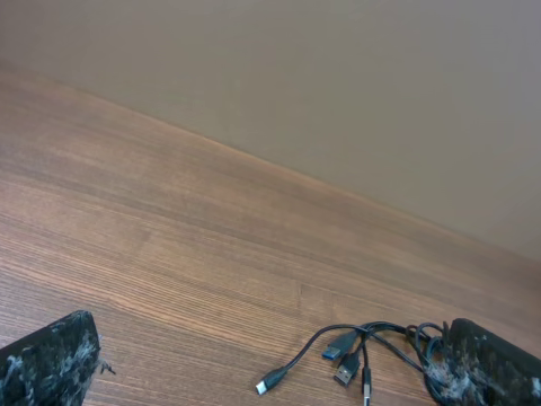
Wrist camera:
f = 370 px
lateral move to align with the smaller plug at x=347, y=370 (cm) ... right by 6.1
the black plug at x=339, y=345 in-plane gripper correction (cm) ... right by 5.7 / down by 18.5
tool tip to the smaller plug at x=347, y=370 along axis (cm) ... 14.5
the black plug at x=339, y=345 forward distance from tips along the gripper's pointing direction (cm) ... 16.6
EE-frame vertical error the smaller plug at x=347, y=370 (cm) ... down by 19.0
